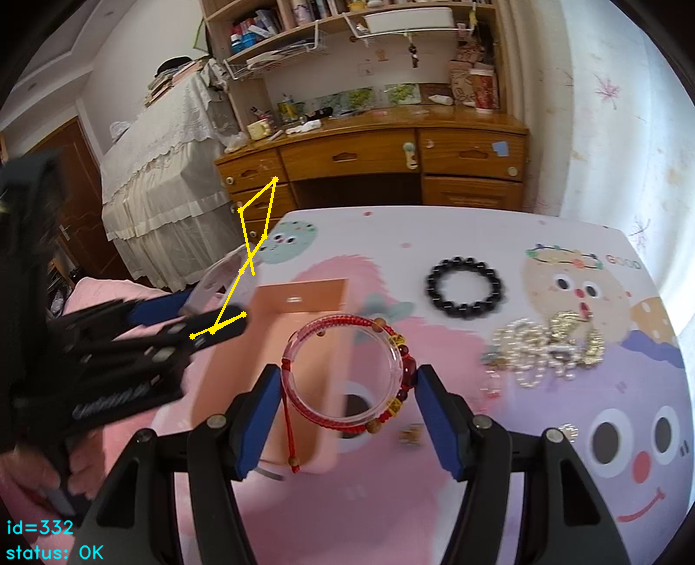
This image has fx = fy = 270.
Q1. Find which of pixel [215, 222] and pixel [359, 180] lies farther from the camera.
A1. Pixel [215, 222].

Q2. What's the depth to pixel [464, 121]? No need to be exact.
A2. Around 60 centimetres.

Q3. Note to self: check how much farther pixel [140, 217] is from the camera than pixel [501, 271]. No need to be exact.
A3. Around 89 centimetres.

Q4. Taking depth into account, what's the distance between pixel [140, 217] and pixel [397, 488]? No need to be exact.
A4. Around 176 centimetres.

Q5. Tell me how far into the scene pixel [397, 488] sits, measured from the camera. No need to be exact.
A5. Around 16 centimetres.

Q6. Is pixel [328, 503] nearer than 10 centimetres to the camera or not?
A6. No.

